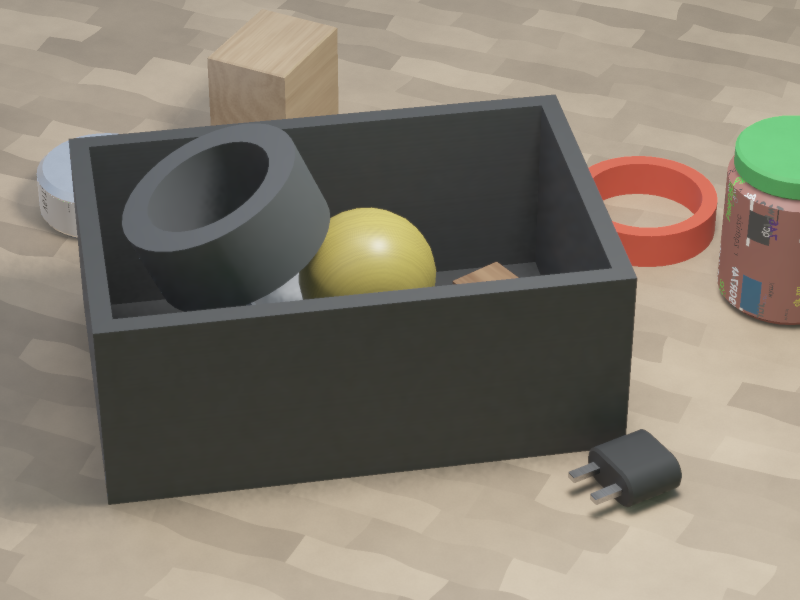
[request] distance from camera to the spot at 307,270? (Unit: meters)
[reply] In this image, the depth of the spot at 307,270 is roughly 1.38 metres.
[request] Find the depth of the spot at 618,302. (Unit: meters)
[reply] The photo places the spot at 618,302 at a depth of 1.35 metres.
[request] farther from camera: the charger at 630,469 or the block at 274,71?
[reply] Comparing how far the charger at 630,469 and the block at 274,71 are from the camera, the farther is the block.
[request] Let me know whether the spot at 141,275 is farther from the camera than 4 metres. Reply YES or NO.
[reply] NO
